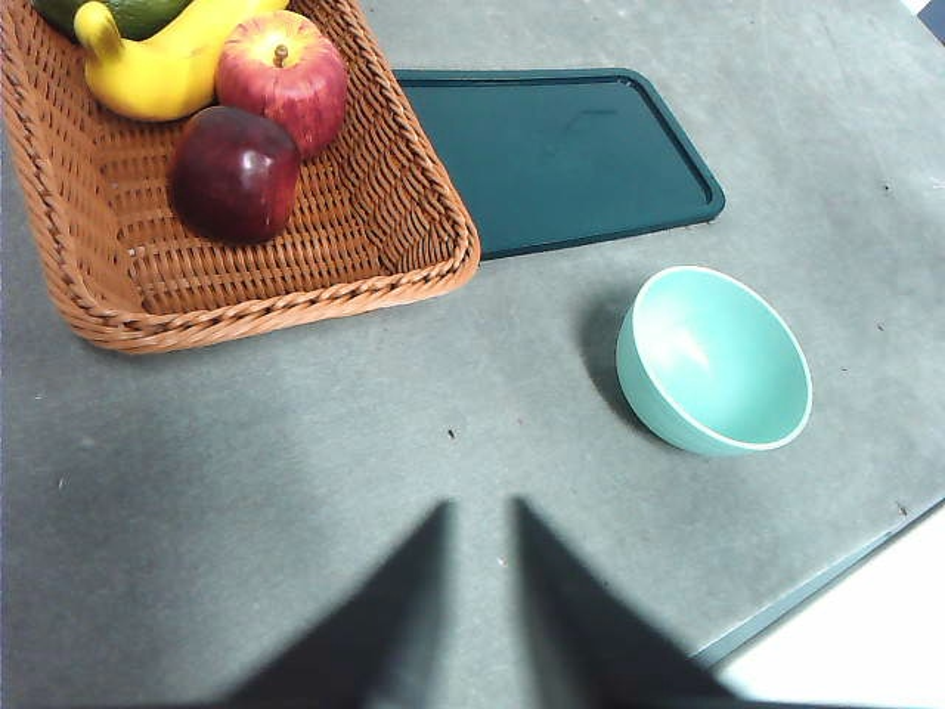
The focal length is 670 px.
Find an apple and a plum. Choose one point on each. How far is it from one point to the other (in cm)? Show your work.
Apple: pixel (284, 77), depth ≈ 34.4 cm
Plum: pixel (236, 172), depth ≈ 31.8 cm
Difference across the image ≈ 5.7 cm
Depth difference = 34.4 − 31.8 = 2.6 cm
Distance = √(difference across the image² + depth difference²) = √(5.7² + 2.6²) = 6.3 cm
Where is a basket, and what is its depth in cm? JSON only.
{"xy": [414, 251], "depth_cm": 37.3}
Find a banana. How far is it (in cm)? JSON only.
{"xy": [170, 58], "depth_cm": 34.2}
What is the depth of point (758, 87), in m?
0.669
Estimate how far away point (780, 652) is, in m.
0.372
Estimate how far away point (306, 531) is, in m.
0.314
